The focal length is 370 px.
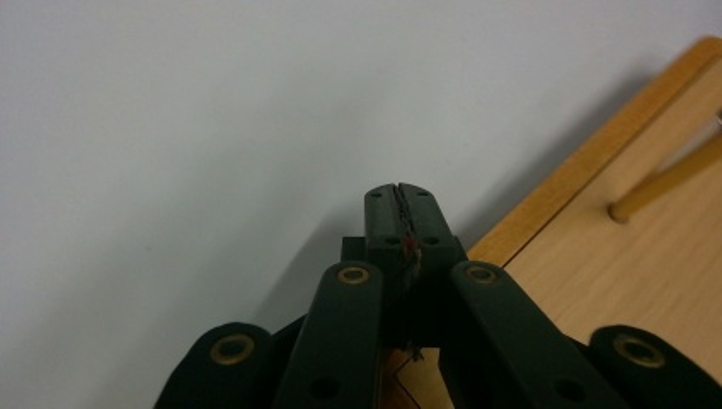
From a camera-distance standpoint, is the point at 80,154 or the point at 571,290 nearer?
the point at 571,290

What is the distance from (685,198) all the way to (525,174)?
5.1 cm

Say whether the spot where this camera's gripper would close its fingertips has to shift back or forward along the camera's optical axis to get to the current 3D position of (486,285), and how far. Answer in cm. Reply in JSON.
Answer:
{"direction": "back", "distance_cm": 5.0}

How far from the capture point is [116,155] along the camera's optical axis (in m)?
0.129

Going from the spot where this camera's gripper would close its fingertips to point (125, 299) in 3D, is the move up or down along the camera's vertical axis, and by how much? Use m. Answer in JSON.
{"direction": "down", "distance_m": 0.021}

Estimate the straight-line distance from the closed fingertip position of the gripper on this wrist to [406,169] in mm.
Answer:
27

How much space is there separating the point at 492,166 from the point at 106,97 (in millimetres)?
145

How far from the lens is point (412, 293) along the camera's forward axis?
73 mm

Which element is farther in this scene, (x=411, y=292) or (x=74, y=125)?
(x=74, y=125)

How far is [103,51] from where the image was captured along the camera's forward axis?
0.475 ft

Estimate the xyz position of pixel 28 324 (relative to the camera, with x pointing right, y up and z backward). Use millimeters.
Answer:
(-99, -36, -109)

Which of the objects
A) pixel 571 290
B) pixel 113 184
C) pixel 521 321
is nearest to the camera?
pixel 521 321

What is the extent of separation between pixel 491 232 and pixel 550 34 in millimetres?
104

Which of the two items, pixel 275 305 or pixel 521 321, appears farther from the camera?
pixel 275 305

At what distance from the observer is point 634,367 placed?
49mm

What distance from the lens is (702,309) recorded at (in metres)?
0.107

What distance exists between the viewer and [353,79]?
14.4cm

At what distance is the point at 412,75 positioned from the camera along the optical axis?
0.145 meters

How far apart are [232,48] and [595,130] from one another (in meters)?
0.145

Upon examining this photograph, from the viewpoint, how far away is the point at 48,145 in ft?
0.426

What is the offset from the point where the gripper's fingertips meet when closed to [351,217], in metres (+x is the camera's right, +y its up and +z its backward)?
(-0.013, 0.003, -0.011)

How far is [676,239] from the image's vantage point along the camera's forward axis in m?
0.116

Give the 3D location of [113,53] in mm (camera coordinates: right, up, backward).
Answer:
(-98, 60, -145)

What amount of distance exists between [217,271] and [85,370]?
0.044 meters

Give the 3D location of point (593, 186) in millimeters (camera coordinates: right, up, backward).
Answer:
(70, 5, -110)

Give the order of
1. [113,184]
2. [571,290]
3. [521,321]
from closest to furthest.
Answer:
[521,321], [571,290], [113,184]

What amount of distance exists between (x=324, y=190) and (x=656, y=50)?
0.152 meters
